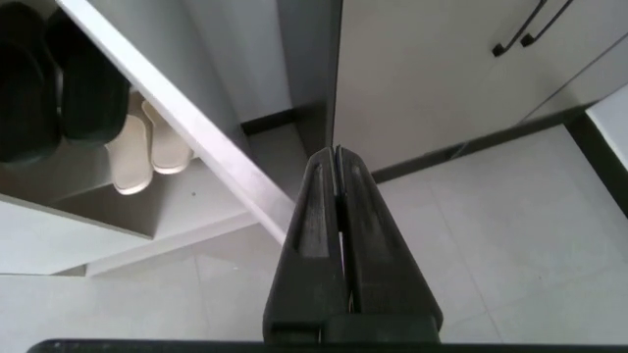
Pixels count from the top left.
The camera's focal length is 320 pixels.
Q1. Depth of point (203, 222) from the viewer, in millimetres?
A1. 860 millimetres

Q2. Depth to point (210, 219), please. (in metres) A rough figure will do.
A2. 0.86 metres

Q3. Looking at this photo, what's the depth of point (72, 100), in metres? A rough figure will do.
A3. 0.41 metres

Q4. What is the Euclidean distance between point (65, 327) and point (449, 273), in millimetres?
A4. 1134 millimetres

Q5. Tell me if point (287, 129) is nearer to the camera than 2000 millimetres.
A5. yes

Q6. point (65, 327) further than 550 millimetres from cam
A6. yes

